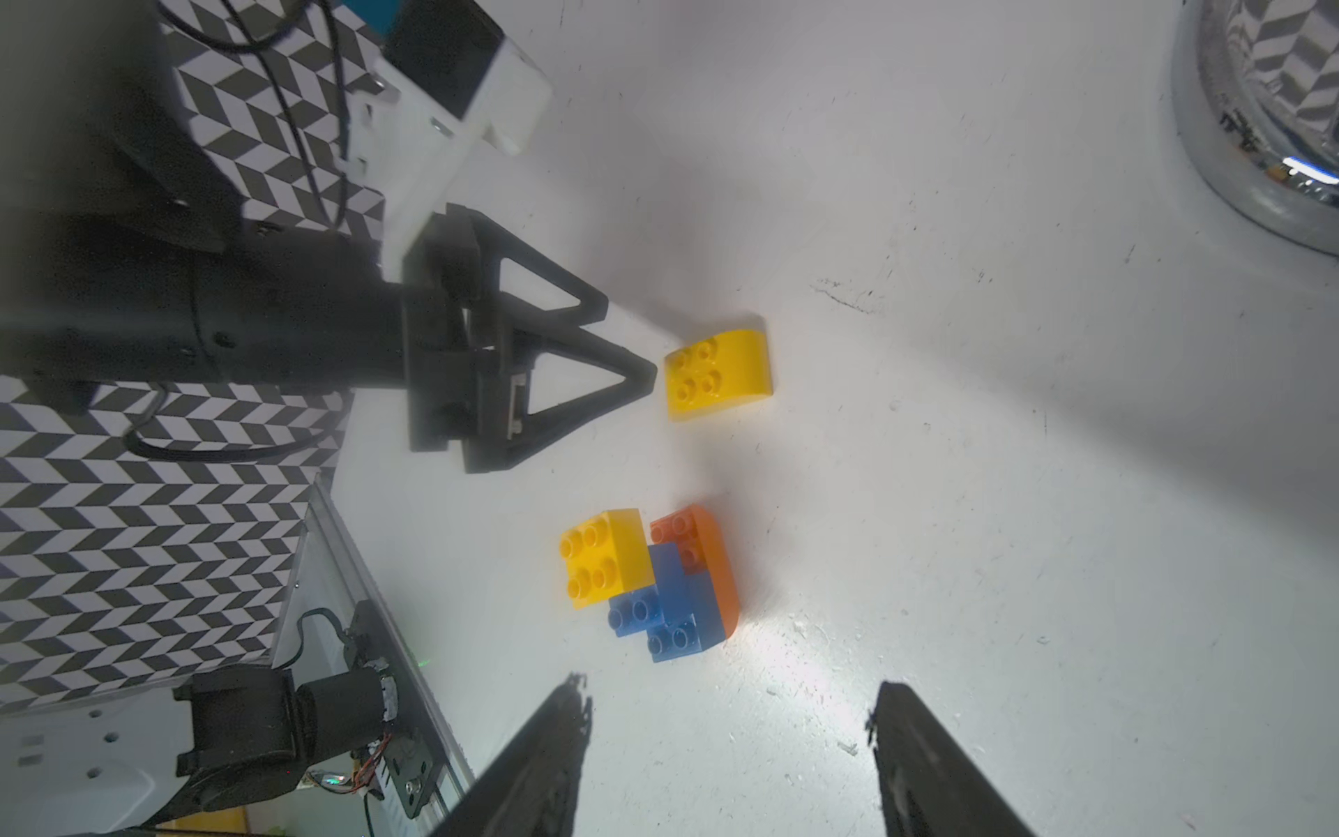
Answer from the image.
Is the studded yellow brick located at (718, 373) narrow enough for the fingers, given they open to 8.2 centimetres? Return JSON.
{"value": true}
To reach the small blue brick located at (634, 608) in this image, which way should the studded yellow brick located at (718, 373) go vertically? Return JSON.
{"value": "down"}
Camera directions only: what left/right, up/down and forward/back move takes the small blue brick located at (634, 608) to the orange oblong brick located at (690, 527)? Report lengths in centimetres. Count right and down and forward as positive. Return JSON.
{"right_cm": 2.4, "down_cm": -2.7, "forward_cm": 2.9}
